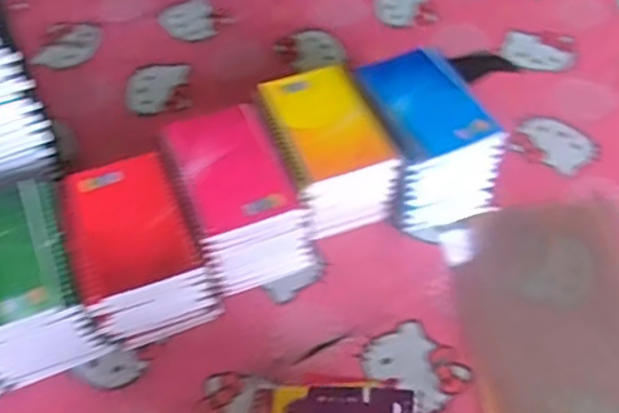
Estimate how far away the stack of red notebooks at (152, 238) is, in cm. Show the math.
Edges: (101, 166), (165, 337)
Real size: about 15.7 cm
Size in the image = sqrt((165 - 101)^2 + (337 - 166)^2) = 183 px
Focal length: about 720 px
Distance = focal length * real size / size in the image = 720 * 15.7 / 183 = 61.8 cm
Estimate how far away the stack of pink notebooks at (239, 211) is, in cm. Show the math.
Edges: (208, 114), (277, 286)
Real size: about 16.6 cm
Size in the image = sqrt((277 - 208)^2 + (286 - 114)^2) = 185 px
Distance = focal length * real size / size in the image = 720 * 16.6 / 185 = 64.6 cm
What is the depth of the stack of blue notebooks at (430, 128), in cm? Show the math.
Edges: (414, 49), (466, 218)
Real size: about 16.6 cm
Size in the image = sqrt((466 - 414)^2 + (218 - 49)^2) = 177 px
Distance = focal length * real size / size in the image = 720 * 16.6 / 177 = 67.5 cm
